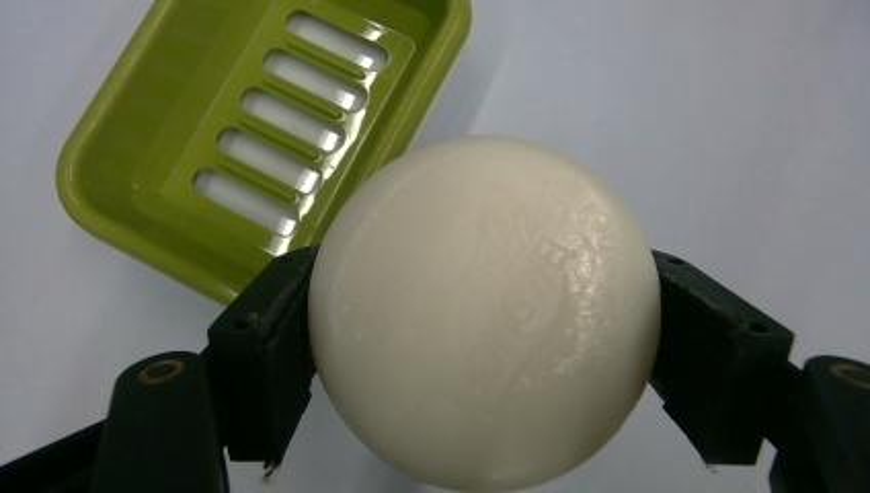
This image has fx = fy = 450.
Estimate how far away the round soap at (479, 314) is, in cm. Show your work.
True size: about 6.1 cm
Endpoints: (310, 314), (657, 314)
Size in the image = 657 - 310 = 347 px
Depth = focal length * true size / size in the image = 450 * 6.1 / 347 = 7.9 cm
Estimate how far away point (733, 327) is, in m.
0.07
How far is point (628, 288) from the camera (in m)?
0.08
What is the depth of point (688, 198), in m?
0.17
